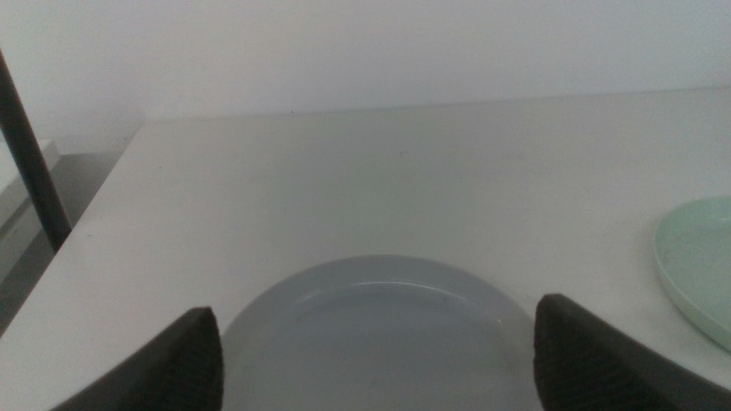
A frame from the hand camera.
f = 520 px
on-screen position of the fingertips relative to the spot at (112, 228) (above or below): below
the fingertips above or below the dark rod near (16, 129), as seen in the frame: below
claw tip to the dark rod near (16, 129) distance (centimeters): 38.6
